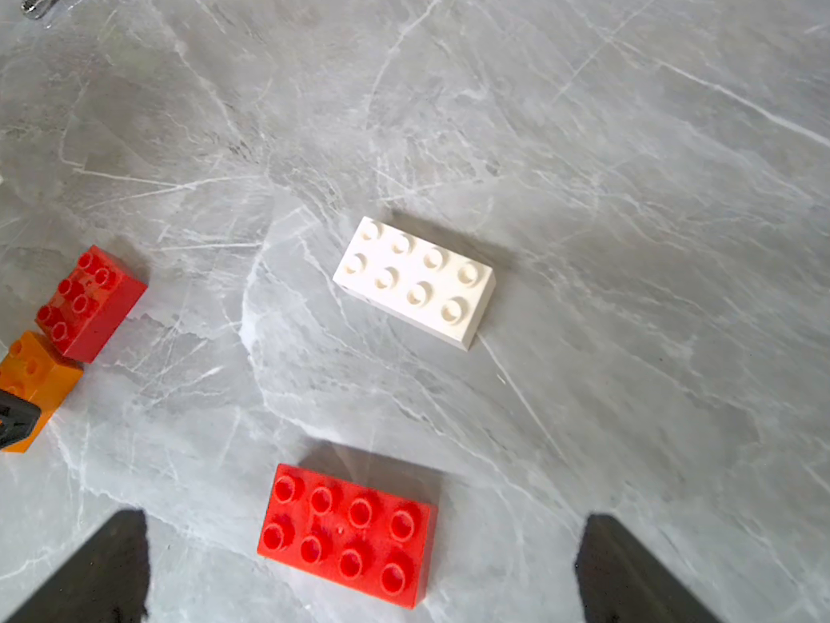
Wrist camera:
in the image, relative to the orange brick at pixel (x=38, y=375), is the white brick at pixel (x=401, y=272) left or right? right
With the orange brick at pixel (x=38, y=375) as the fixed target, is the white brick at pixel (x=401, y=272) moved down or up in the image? down
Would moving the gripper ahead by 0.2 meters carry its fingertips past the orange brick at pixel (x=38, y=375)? yes
